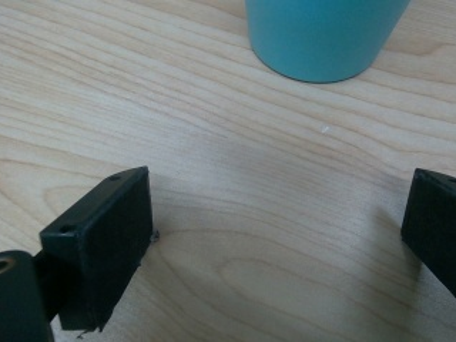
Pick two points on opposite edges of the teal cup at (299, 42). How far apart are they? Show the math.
Real span ≈ 5.3 cm
Opposite edges: (250, 42), (385, 42)
Span in the image = 385 - 250 = 135 px
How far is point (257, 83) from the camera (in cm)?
12.9
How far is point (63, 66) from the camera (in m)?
0.135
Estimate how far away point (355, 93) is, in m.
0.127
